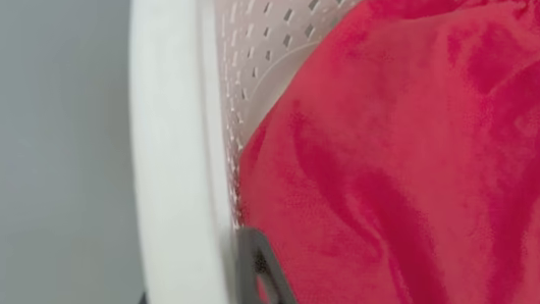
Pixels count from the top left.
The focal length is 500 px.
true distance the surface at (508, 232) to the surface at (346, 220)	0.059 meters
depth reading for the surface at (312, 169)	0.191 meters
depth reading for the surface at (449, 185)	0.190 meters
